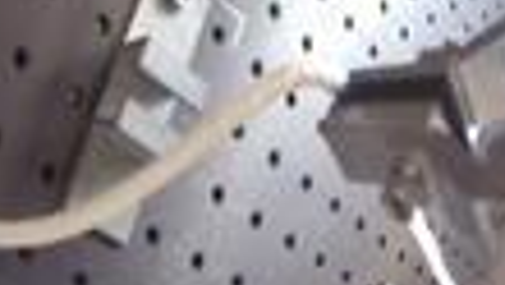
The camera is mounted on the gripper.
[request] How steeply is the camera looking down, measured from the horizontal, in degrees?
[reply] 53
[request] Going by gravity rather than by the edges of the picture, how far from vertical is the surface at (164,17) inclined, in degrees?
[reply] 88
